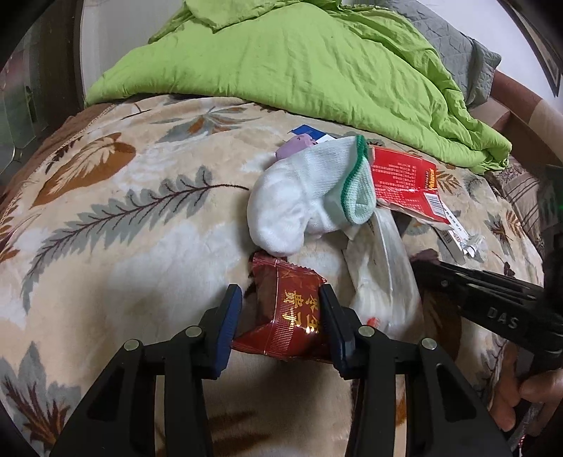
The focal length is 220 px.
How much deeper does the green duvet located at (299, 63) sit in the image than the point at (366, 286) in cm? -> My estimate is 21.4 cm.
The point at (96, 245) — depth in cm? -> 12.7 cm or so.
